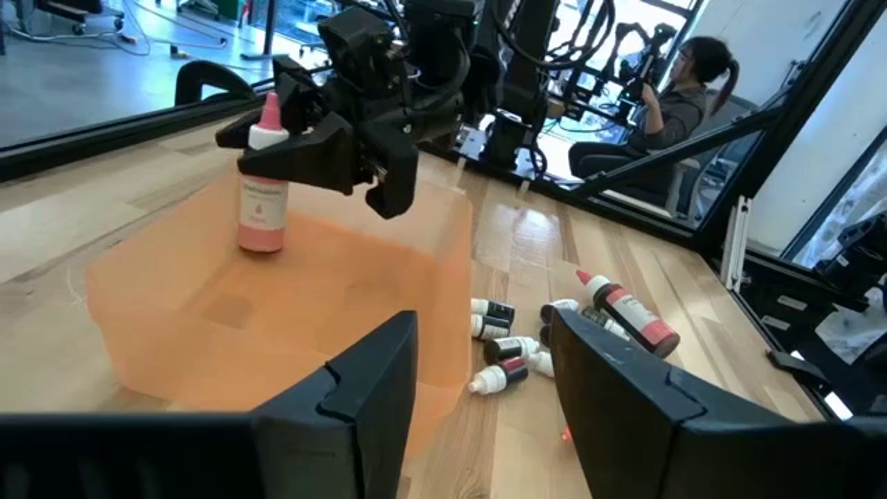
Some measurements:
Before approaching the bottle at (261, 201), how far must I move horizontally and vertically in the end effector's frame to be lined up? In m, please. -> left: 0.147 m; down: 0.021 m
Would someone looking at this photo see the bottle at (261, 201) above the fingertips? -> yes
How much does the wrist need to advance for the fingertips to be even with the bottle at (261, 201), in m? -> about 0.226 m
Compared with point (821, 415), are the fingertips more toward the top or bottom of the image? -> top
